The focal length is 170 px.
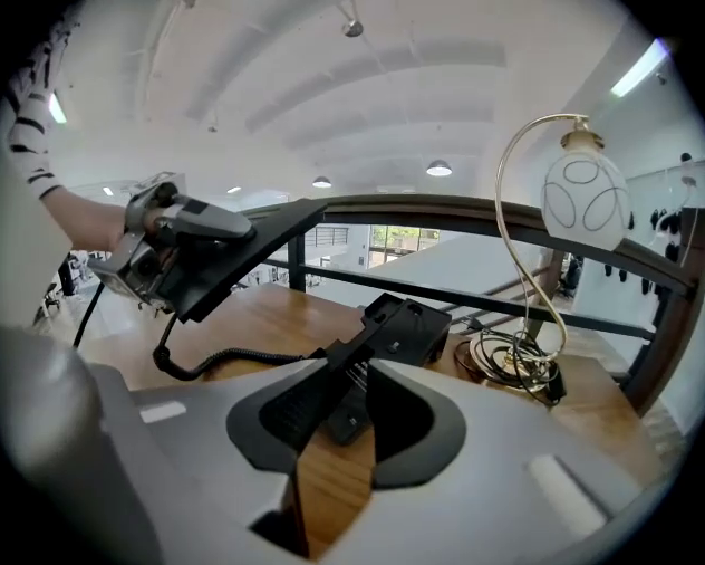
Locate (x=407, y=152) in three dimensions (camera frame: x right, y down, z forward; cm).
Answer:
(166.6, -386.6, 416.5)

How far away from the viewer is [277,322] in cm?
38.2

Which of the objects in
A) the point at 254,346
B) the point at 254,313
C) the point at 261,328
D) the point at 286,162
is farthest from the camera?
the point at 286,162

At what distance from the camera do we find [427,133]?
10.799 ft

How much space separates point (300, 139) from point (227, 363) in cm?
576.7

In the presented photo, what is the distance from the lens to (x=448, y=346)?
31.3 centimetres

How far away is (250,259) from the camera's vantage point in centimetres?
13.9

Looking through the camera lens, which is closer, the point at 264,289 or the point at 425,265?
the point at 264,289

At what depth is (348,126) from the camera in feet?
11.245

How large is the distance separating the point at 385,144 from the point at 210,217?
18.312 ft

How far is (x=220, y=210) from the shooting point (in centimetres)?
14.0

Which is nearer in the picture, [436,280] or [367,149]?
[436,280]

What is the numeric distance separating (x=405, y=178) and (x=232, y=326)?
22.411 feet

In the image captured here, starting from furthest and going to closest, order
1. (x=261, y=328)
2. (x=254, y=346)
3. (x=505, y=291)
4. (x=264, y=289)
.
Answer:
(x=505, y=291)
(x=264, y=289)
(x=261, y=328)
(x=254, y=346)

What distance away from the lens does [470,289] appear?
5.236 ft

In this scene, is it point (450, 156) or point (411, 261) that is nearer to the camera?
point (411, 261)

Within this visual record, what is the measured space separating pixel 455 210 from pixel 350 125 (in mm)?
4911

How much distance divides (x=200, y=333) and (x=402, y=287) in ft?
1.739

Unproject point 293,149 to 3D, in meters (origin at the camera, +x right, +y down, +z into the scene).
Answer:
(-1.818, -4.170, 4.284)

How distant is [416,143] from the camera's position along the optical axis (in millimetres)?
3746

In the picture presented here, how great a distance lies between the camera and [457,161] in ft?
13.282

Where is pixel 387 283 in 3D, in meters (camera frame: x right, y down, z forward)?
(0.104, 0.002, 0.495)

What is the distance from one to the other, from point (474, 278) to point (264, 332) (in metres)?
1.942
